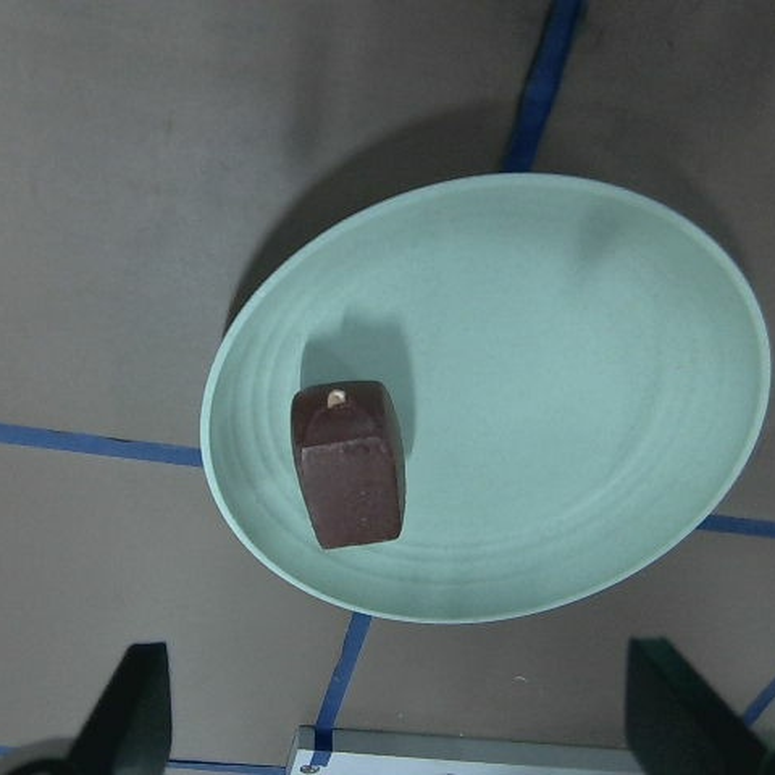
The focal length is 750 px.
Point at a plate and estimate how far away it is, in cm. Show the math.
Location: (565, 343)
Opposite edges: (203, 454), (767, 342)
Apparent size = sqrt((767 - 203)^2 + (454 - 342)^2) = 575 px
Real size ≈ 19.1 cm
Distance = focal length * real size / apparent size = 750 * 19.1 / 575 = 24.9 cm
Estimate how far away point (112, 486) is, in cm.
30.5
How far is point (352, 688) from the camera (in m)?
0.39
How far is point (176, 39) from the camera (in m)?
0.21
